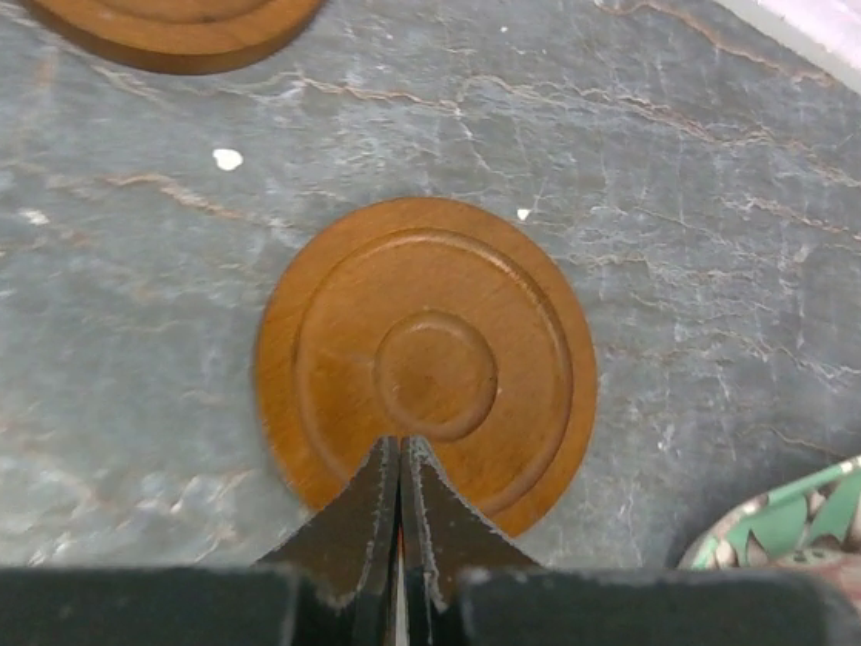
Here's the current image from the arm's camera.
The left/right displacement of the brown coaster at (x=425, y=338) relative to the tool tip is 0.7 centimetres to the right.
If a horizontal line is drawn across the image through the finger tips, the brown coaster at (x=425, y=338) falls above it.
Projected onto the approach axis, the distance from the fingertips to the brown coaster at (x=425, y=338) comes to 5.7 centimetres.
